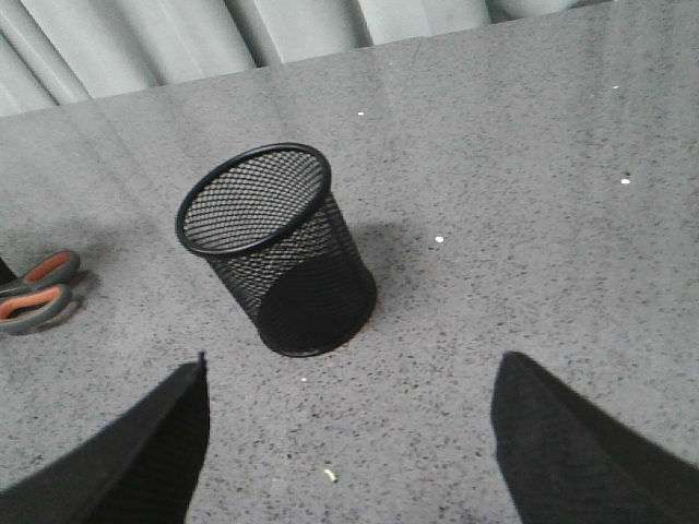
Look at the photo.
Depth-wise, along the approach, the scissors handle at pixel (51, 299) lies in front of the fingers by 284 mm.
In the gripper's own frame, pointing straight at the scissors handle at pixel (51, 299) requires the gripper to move down.
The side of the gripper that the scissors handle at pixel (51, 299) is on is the left.
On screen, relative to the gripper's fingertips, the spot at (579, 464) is lower.
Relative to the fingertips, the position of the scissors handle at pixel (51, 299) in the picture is higher.
